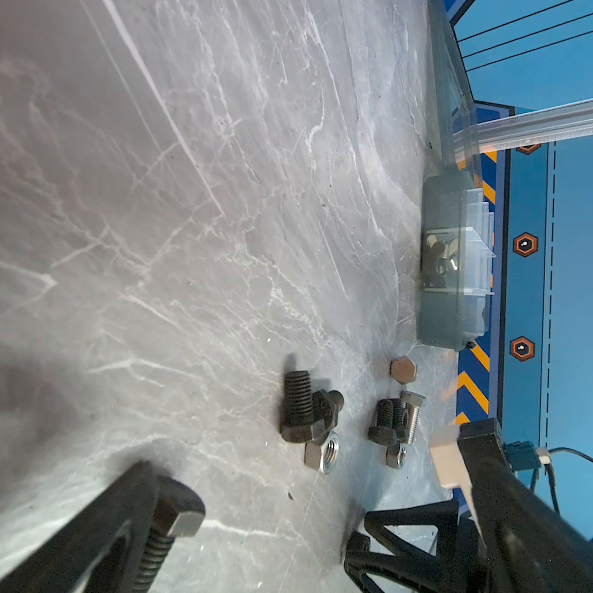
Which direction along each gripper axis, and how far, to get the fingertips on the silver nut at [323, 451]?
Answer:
0.2 inches to the right / 3.5 inches down / 3.2 inches forward
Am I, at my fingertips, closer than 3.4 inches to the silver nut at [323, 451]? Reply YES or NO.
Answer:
NO
